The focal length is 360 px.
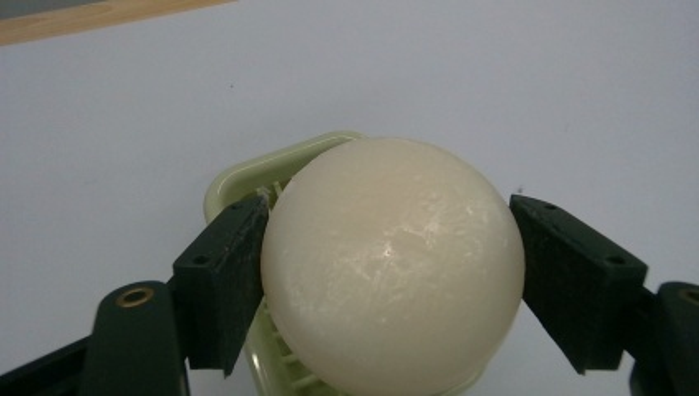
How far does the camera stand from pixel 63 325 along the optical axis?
0.517ft

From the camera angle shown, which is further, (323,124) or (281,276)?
(323,124)

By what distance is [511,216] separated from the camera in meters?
0.086

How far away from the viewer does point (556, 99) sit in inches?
9.19

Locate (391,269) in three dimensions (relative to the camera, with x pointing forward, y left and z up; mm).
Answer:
(73, -9, -15)

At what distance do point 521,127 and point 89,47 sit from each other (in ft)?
0.960

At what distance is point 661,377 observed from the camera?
0.198 feet

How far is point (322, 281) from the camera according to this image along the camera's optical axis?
0.244ft

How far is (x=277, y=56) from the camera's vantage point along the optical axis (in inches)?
9.62

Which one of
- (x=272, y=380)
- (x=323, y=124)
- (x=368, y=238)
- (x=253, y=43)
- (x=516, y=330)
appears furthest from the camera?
(x=253, y=43)

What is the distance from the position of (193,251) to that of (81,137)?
0.191m

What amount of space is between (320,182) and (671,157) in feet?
0.781

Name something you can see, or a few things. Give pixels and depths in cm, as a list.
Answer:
- round cream-white soap bar [393, 266]: 7.3 cm
- pale green ribbed soap dish [249, 175]: 16.3 cm

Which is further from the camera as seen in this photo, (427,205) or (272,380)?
(272,380)

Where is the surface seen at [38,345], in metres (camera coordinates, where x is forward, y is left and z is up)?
(0.153, 0.134, -0.064)

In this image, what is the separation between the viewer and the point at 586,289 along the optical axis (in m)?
0.071

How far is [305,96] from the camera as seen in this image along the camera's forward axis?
228 millimetres

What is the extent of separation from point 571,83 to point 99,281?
0.302 m
